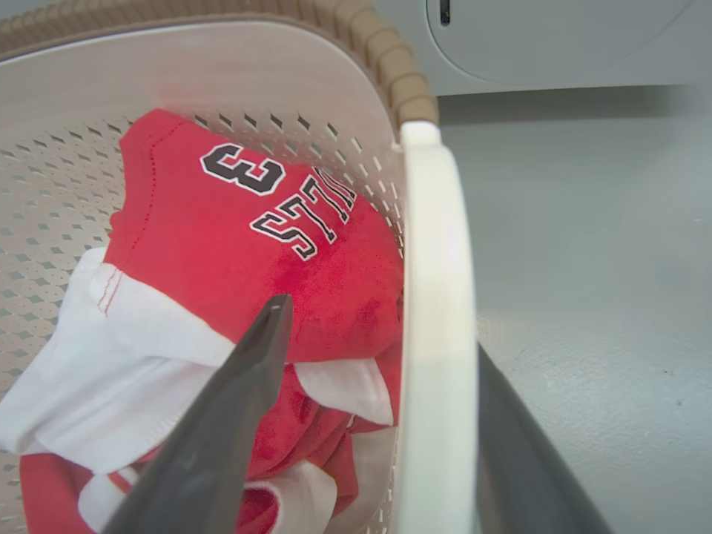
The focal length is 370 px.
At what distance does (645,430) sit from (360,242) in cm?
18.0

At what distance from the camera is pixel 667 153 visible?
211 mm

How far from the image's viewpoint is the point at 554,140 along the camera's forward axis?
233 mm

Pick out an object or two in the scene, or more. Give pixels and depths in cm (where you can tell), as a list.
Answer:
- laundry basket (370,37)
- clothes (229,237): 12.8 cm

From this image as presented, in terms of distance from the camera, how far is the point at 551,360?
0.645ft

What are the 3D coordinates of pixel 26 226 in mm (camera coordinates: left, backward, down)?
(194, -220, -24)

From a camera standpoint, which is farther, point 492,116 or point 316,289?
point 492,116

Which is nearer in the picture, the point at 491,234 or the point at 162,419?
the point at 162,419

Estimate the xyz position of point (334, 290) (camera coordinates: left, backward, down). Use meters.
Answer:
(0.007, -0.118, 0.008)

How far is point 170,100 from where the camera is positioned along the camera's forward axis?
158 mm

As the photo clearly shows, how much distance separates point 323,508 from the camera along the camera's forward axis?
0.131m

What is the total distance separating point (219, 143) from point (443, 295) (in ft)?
0.387

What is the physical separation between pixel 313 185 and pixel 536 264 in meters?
0.148

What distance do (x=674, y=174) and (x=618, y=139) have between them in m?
0.038

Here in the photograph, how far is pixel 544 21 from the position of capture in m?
0.168

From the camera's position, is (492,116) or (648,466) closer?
(648,466)

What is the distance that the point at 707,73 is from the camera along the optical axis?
18.4cm

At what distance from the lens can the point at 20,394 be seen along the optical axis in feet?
0.465
